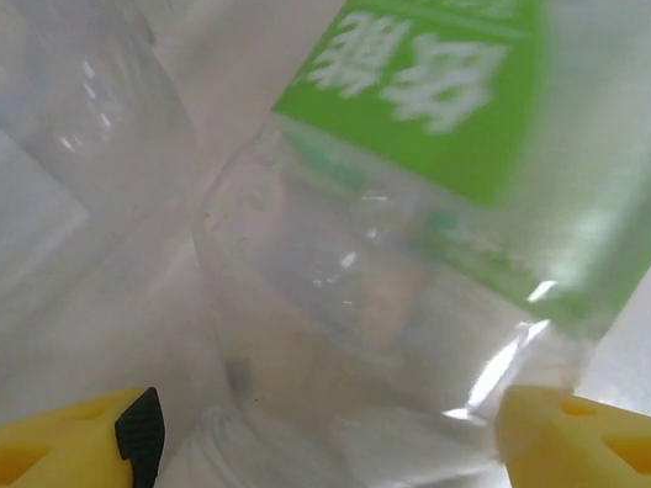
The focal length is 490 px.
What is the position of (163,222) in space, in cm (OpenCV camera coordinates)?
(-3.8, -0.5, 11.2)

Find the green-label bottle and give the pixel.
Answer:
(421, 244)

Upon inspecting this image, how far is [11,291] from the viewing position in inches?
4.21

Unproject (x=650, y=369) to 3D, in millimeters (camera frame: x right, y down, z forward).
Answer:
(80, 31, 120)

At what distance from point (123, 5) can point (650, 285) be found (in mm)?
150

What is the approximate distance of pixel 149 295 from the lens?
0.361ft

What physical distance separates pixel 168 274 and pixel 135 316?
1.2 cm

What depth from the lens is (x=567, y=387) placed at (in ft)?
0.35

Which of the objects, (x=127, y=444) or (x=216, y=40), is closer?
(x=127, y=444)

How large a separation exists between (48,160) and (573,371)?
0.423ft

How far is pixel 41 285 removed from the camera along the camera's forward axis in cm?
10.8

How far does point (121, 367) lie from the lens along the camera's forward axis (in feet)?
0.35

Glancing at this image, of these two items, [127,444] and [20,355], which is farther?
[20,355]

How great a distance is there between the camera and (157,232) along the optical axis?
0.367ft

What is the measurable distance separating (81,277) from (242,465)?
5.4cm

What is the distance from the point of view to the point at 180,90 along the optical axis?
0.12m

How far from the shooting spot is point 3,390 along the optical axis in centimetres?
10.4

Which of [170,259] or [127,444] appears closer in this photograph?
[127,444]
